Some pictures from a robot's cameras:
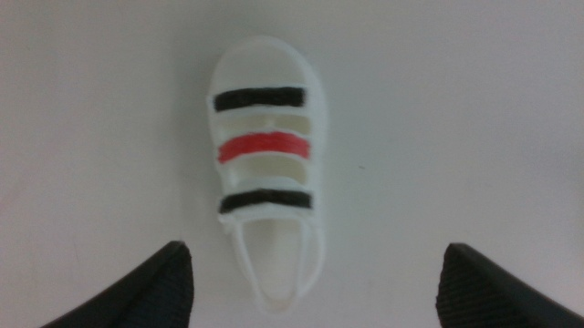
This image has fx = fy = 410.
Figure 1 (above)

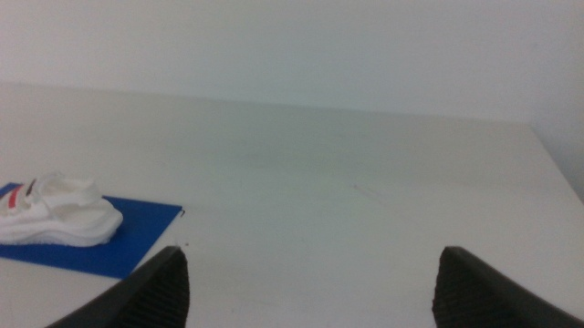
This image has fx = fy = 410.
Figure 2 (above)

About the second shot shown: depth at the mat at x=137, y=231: 38.5 centimeters.
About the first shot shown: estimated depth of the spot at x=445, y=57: 20.5 centimeters.
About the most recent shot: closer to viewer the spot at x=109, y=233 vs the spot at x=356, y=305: The spot at x=356, y=305.
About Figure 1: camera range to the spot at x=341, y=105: 21.4 centimeters.
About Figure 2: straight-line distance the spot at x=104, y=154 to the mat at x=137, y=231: 16.4 centimeters.
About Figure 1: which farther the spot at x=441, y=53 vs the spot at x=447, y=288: The spot at x=441, y=53.
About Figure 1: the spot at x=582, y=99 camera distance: 20.4 centimeters.
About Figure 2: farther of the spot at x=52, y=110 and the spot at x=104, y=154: The spot at x=52, y=110.
